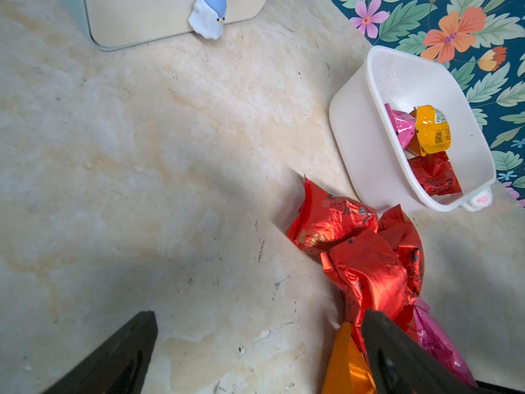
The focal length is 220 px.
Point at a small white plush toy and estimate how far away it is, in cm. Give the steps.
Position in the image: (206, 17)
Edges: (191, 14), (224, 18)
Span in the image = sqrt((224 - 191)^2 + (18 - 14)^2) = 33 px
True span ≈ 2.6 cm
Distance from the camera = focal length * true span / span in the image = 220 * 2.6 / 33 = 17.3 cm
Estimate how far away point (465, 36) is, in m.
0.36
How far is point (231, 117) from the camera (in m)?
0.19
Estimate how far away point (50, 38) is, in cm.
14.2
